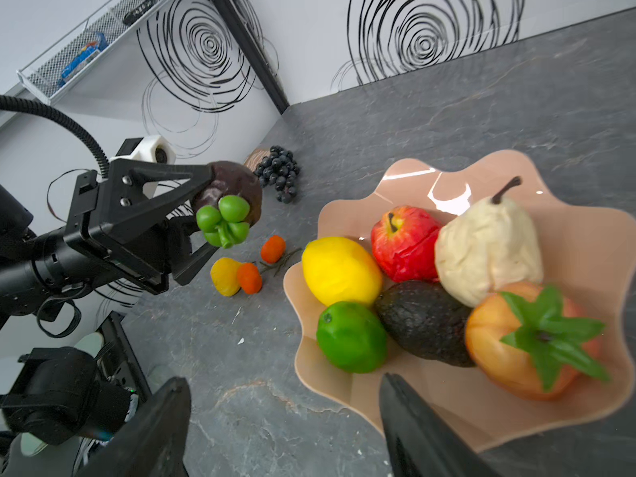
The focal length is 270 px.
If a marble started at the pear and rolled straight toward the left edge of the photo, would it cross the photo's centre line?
Yes
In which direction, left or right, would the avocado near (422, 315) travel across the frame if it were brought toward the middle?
Left
